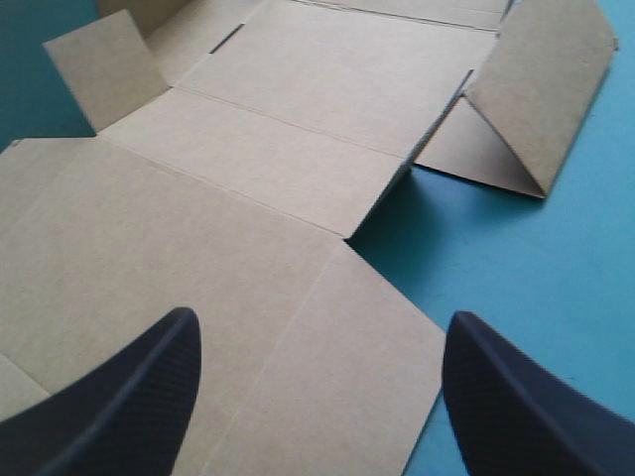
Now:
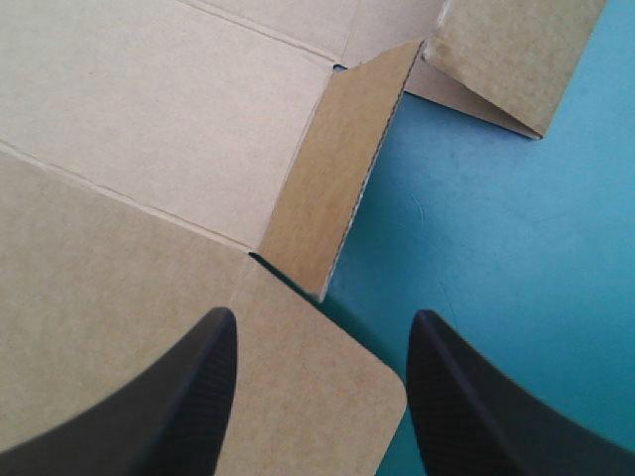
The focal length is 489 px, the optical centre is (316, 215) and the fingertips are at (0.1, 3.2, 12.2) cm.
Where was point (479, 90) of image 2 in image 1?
[501, 129]
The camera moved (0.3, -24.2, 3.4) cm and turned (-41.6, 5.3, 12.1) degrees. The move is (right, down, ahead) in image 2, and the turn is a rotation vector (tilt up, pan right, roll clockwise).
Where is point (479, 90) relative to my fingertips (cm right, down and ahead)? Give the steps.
In image 1: (501, 129)
Lens distortion: small
Corrected for the turn = (501, 129) rotated by (41.6, -5.3, -12.1) degrees = (458, -452)
Disparity in y = -452 − 90 = -542 px
Pixels from centre = -452 − 215 = -667 px
Depth = (focal length × move down − pixels from centre × move ahead) / disparity = (489 × (-24.2) − (-667) × 3.4) / (-542) = (-11833.8 − (-2267.8)) / (-542) = -9566 / (-542) = 17.6 cm
Right of the camera = (x − centre x) × depth / focal length = (479 − 316) × 17.6 / 489 = 5.9 cm
Down from the camera = (y − centre y) × depth / focal length = (90 − 215) × 17.6 / 489 = -4.5 cm
Offset = (right, down, depth) − fingertips = (5.9, -4.5, 17.6) − (0.1, 3.2, 12.2) = (5.8, -7.7, 5.4) cm
Between the fingers? no
